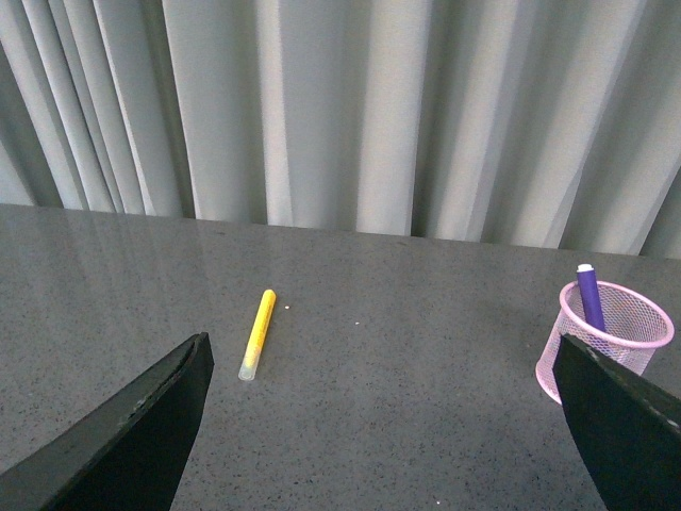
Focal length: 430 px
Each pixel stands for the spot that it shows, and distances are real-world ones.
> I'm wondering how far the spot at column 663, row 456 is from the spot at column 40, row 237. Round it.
76 cm
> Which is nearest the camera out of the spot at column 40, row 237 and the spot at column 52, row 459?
the spot at column 52, row 459
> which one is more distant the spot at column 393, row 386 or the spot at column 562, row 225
the spot at column 562, row 225
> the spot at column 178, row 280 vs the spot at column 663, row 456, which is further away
the spot at column 178, row 280
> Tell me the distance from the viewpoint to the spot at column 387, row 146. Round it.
60 cm
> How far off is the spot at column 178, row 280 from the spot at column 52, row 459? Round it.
52 cm
